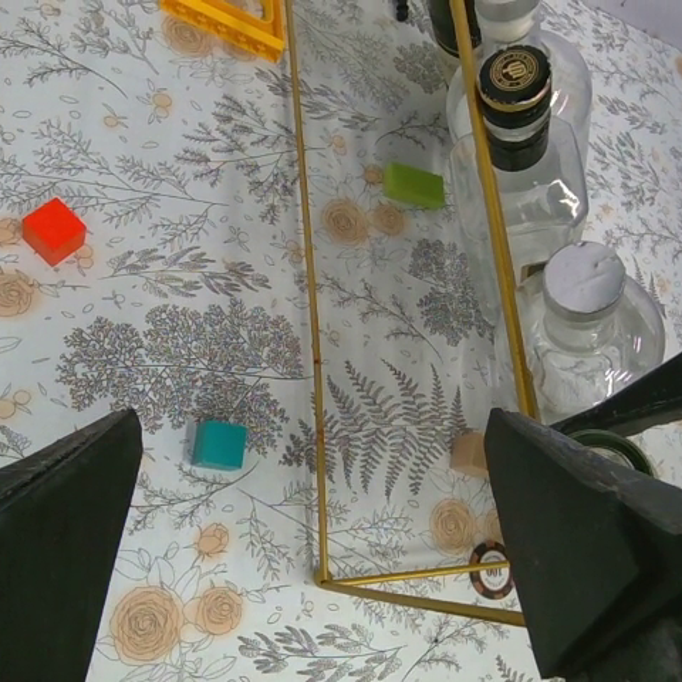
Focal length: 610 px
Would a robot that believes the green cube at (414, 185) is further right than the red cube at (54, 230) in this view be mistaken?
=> no
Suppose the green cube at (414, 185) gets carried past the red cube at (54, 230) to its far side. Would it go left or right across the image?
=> left
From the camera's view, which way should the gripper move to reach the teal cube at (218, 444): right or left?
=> left
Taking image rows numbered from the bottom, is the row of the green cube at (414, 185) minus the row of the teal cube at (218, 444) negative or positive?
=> positive
